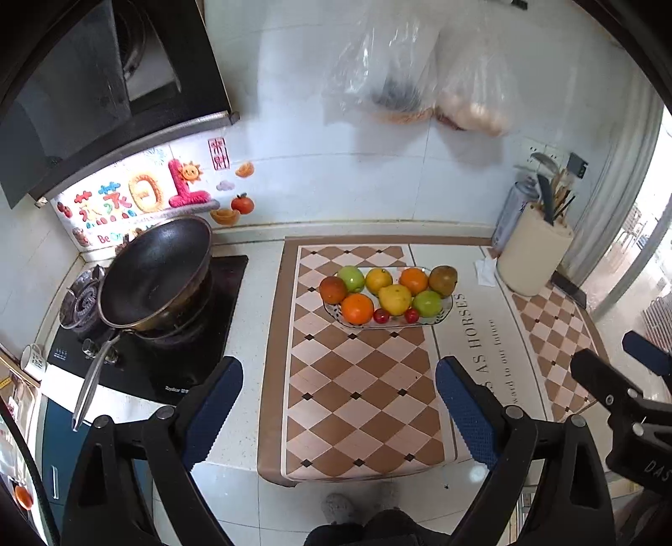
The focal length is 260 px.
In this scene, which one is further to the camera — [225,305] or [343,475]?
[225,305]

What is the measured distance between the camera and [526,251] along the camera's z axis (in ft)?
1.598

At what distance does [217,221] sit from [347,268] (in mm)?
390

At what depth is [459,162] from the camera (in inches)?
20.74

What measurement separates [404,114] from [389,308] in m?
0.366

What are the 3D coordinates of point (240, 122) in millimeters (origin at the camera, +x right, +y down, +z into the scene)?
(-207, -346, 440)

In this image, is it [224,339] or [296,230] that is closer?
[224,339]

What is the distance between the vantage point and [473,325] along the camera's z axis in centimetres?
50.6

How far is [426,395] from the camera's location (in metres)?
0.413

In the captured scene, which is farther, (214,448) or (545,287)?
(545,287)

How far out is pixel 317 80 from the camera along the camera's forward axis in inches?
15.20

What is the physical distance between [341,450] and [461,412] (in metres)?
0.351

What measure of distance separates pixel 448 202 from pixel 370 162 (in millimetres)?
244

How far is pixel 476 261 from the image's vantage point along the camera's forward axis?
0.607 metres

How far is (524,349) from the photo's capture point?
1.496 feet

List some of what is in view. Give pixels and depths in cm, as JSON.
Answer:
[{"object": "pan", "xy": [156, 273], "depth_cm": 51.8}, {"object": "checked mat", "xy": [361, 391], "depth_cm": 42.5}]

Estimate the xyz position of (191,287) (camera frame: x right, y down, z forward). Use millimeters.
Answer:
(-256, 4, 397)

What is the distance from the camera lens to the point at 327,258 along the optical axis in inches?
25.10
